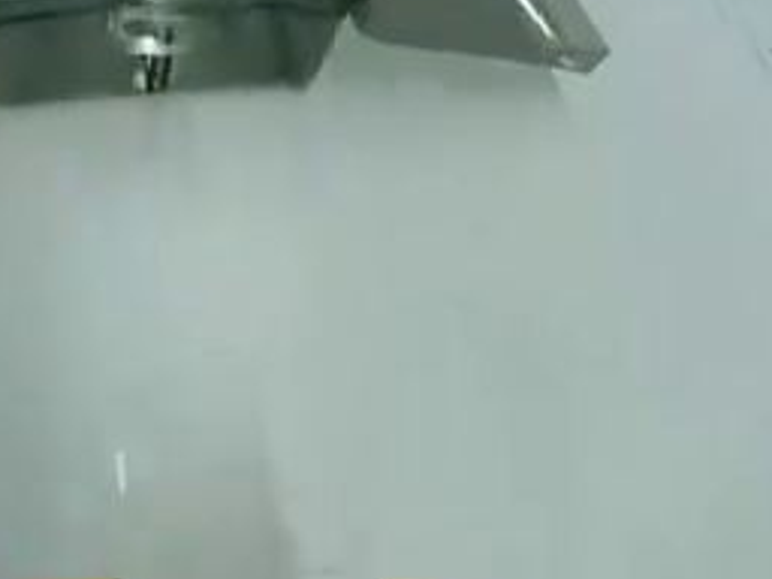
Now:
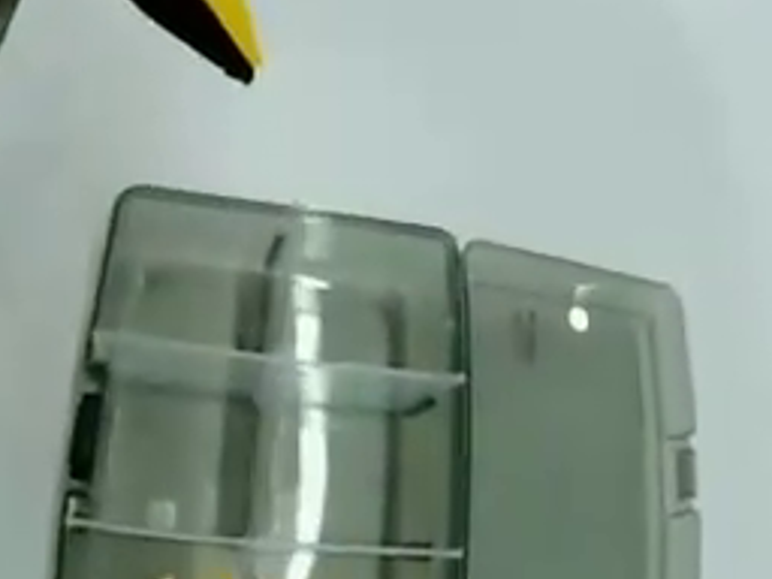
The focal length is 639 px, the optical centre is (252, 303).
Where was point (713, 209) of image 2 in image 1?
out of view
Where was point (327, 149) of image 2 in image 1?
out of view
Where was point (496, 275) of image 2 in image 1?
out of view
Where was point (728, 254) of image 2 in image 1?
out of view
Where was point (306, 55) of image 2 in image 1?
out of view
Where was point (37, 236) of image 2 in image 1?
out of view
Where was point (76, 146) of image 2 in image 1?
out of view
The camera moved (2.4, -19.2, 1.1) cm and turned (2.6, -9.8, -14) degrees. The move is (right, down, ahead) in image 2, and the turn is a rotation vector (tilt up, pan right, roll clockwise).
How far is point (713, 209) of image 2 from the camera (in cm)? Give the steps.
Same point in image 1: out of view, so can't triangulate
Depth by eye ≈ 30.0 cm
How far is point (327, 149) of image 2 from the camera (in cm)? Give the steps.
Same point in image 1: out of view, so can't triangulate
Depth by eye ≈ 27.4 cm
